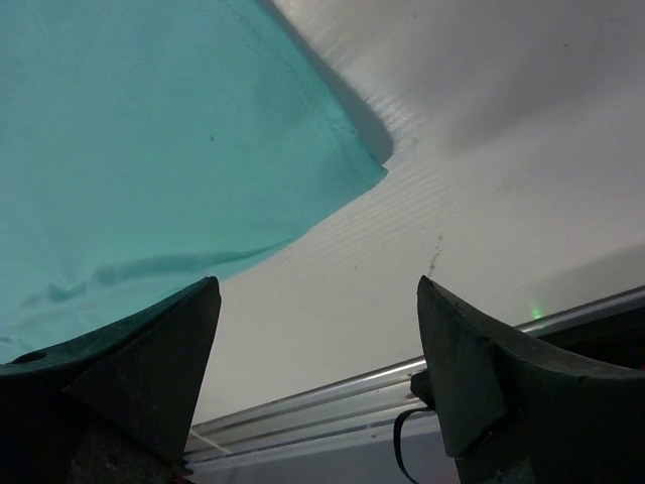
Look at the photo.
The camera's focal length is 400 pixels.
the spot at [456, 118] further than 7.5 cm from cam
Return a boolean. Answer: true
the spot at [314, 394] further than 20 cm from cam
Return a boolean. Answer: true
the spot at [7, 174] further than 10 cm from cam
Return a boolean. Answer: true
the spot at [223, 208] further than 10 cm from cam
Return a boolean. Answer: true
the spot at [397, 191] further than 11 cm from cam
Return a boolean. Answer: true
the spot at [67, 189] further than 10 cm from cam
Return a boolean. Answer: true
